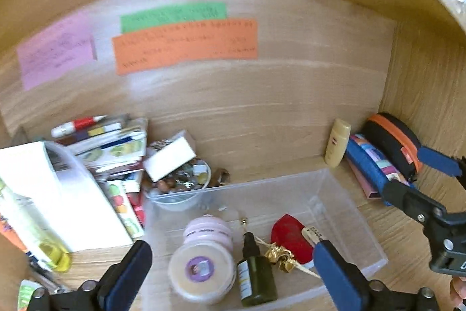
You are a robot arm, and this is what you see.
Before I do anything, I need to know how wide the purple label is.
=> Side to side, the width of the purple label is about 2.8cm.
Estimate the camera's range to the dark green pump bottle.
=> The depth of the dark green pump bottle is 21.2cm.
